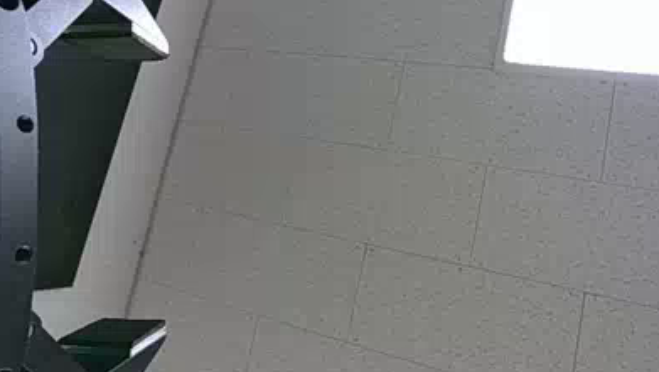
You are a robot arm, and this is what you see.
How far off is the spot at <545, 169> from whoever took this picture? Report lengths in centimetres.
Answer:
~100.2 cm
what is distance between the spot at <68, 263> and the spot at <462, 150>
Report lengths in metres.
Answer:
~1.182 m
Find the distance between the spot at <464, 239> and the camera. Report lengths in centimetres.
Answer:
~103.2 cm
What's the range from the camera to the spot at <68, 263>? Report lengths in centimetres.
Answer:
~104.3 cm
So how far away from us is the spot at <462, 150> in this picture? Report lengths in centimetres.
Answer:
~107.3 cm
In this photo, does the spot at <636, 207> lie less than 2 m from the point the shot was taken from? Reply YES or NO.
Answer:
YES
